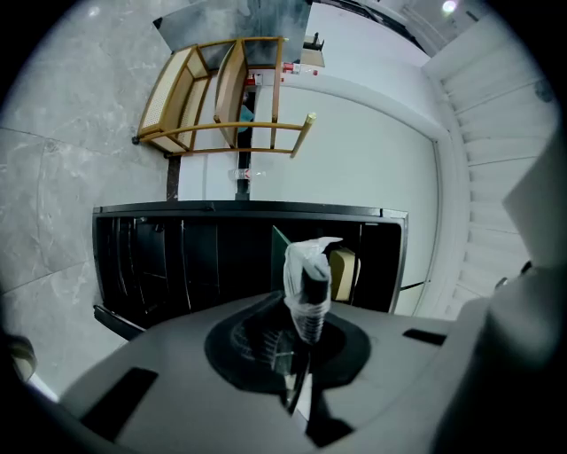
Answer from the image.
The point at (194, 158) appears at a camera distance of 66.2 centimeters.
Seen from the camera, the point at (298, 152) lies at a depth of 87.7 centimeters.
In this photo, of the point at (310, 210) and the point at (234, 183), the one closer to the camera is the point at (310, 210).
